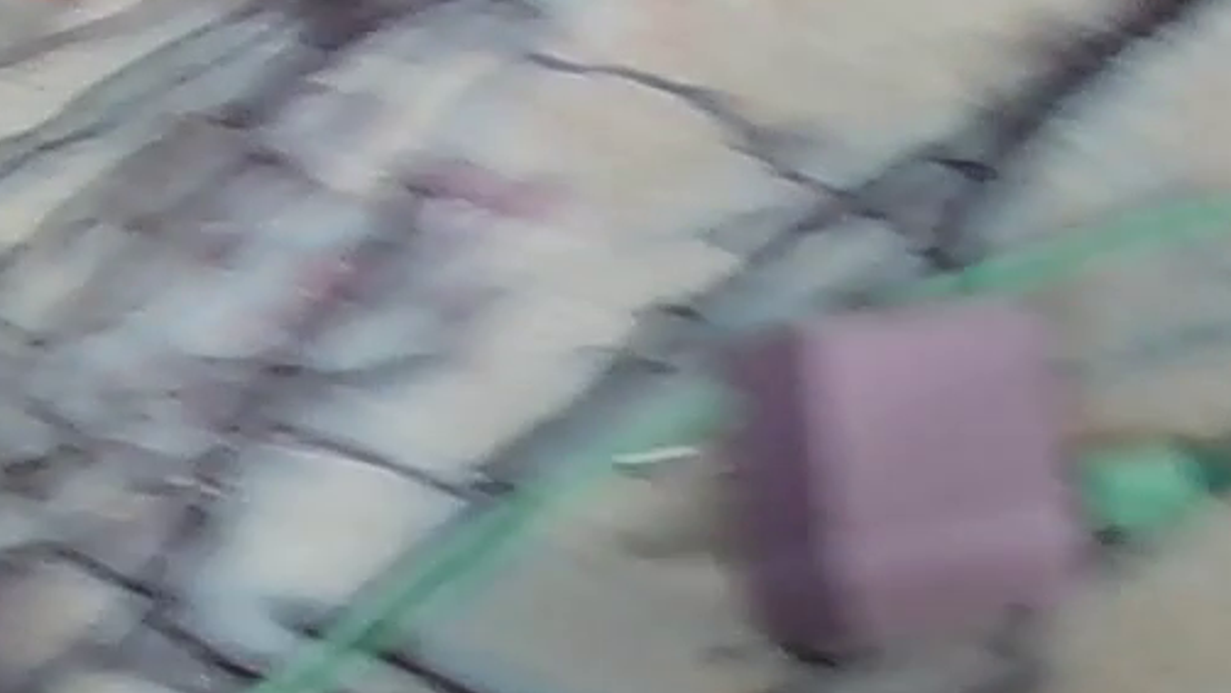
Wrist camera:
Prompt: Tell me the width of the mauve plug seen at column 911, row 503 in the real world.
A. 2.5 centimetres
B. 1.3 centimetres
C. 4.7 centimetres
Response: C. 4.7 centimetres

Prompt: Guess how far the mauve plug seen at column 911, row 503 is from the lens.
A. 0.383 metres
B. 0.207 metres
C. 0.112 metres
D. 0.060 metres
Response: B. 0.207 metres

